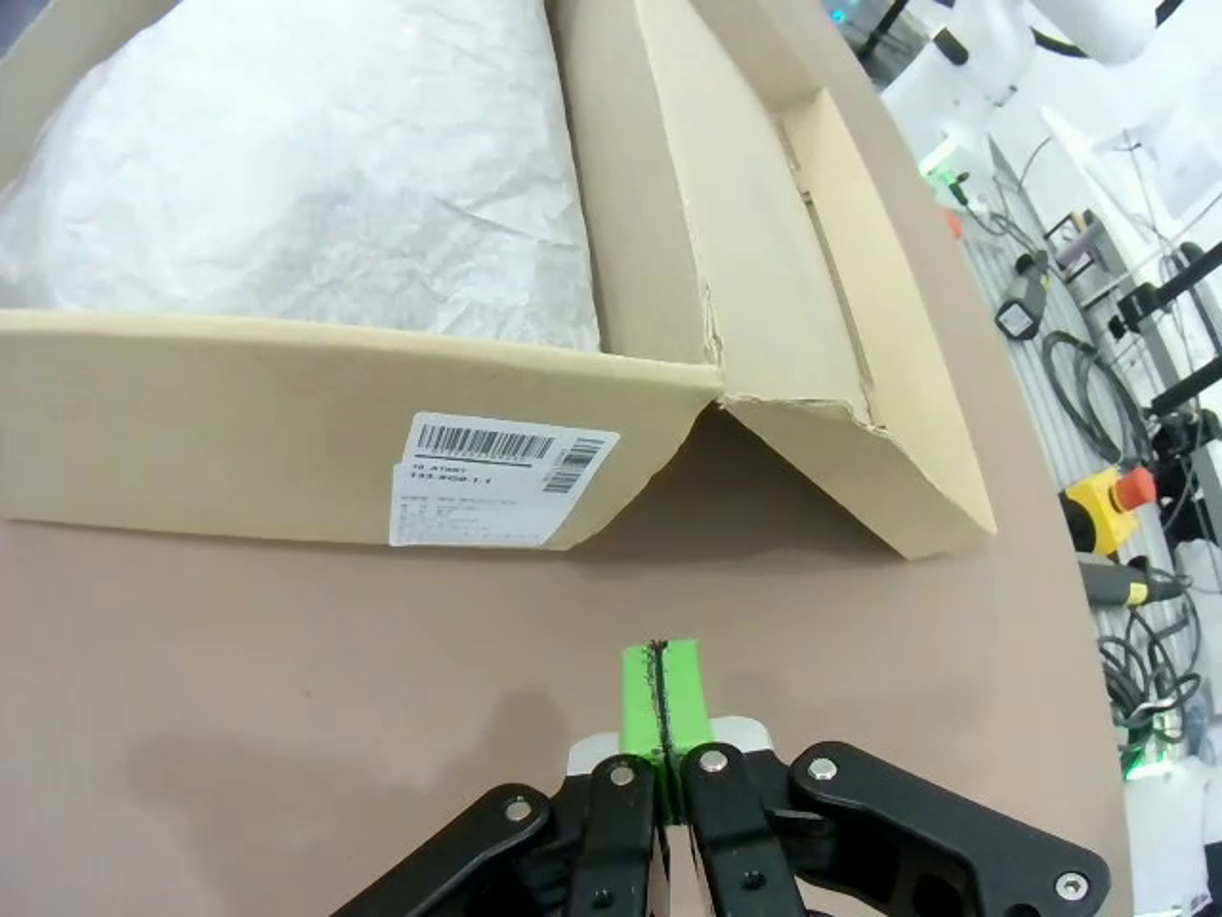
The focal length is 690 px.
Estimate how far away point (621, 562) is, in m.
0.26
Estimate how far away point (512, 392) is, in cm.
14.1
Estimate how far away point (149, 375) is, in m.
0.12
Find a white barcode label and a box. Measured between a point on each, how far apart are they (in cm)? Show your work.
White barcode label: pixel (485, 482), depth ≈ 17.6 cm
Box: pixel (680, 199), depth ≈ 18.1 cm
Offset across the image ≈ 9.3 cm
Depth offset = 18.1 - 17.6 = 0.5 cm
Distance = √(offset across the image² + depth offset²) = √(9.3² + 0.5²) = 9.3 cm
